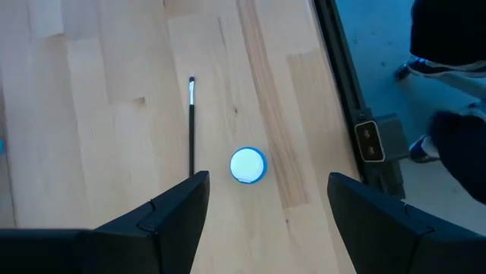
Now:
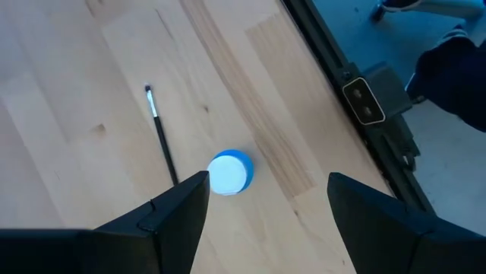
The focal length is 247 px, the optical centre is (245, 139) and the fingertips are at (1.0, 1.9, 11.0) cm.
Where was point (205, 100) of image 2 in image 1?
[237, 103]
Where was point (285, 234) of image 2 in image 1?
[273, 236]
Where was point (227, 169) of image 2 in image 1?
[249, 160]
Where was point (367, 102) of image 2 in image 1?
[373, 143]
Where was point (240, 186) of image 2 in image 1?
[255, 177]
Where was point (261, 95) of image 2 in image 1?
[285, 112]
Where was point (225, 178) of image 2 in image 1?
[245, 166]
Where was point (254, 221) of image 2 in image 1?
[249, 217]
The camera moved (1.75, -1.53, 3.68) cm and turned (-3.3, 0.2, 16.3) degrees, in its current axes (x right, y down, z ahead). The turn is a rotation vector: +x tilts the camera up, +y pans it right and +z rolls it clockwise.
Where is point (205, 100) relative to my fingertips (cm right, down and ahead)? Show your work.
Match in image 1: (237, 103)
Lens distortion: small
With the camera's turn undone = (237, 103) rotated by (3.3, -0.2, -16.3) degrees = (224, 92)
Parallax in x = 224 - 205 = 19 px
Pixels from centre = 224 - 245 = -21 px
Depth = (focal length * move right - pixels from centre * move ahead) / parallax = (247 * 1.75 - (-21) * 3.68) / 19 = (432.25 - (-77.28)) / 19 = 509.53 / 19 = 26.8 cm
Right of the camera = (x - centre x) * depth / focal length = (205 - 245) * 26.8 / 247 = -4.3 cm
Down from the camera = (y - centre y) * depth / focal length = (100 - 139) * 26.8 / 247 = -4.2 cm
From the fingertips = (right, down, depth) - fingertips = (-4.3, -4.2, 26.8) - (1.0, 1.9, 11.0) = (-5.3, -6.1, 15.8) cm
Is that point where the fingertips would close? no
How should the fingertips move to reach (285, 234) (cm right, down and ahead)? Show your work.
Match in image 1: (273, 236)
Lens distortion: small
With the camera's turn undone = (273, 236) rotated by (3.3, -0.2, -16.3) degrees = (295, 209)
Parallax in y = 209 - 234 = -25 px
Pixels from centre = 209 - 139 = 70 px
Depth = (focal length * move down - pixels from centre * move ahead) / parallax = (247 * (-1.53) - 70 * 3.68) / (-25) = (-377.91 - 257.6) / (-25) = -635.51 / (-25) = 25.4 cm
Right of the camera = (x - centre x) * depth / focal length = (285 - 245) * 25.4 / 247 = 4.1 cm
Down from the camera = (y - centre y) * depth / focal length = (234 - 139) * 25.4 / 247 = 9.8 cm
From the fingertips = (right, down, depth) - fingertips = (4.1, 9.8, 25.4) - (1.0, 1.9, 11.0) = (3.1, 7.9, 14.4) cm
Is that point where the fingertips would close? no
